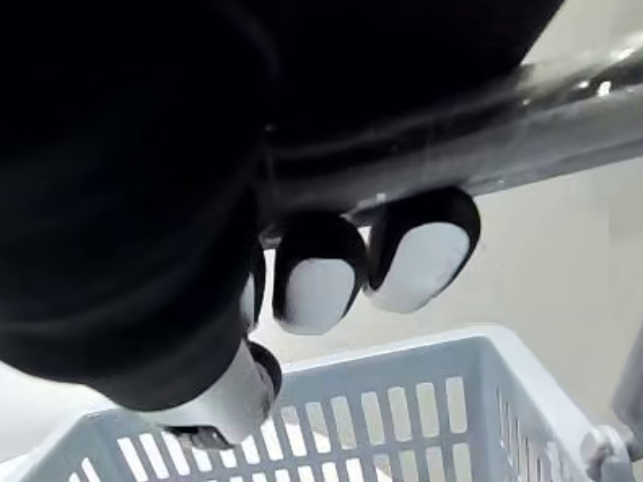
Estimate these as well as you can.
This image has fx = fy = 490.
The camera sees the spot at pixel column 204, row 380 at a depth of 78 mm.
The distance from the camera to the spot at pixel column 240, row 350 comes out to 87 mm.
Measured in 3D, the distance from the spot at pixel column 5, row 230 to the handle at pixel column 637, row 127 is 90 mm.
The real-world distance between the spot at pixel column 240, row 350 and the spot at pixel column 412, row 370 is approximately 196 mm.
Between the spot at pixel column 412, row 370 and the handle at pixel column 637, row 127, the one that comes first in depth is the handle at pixel column 637, row 127.
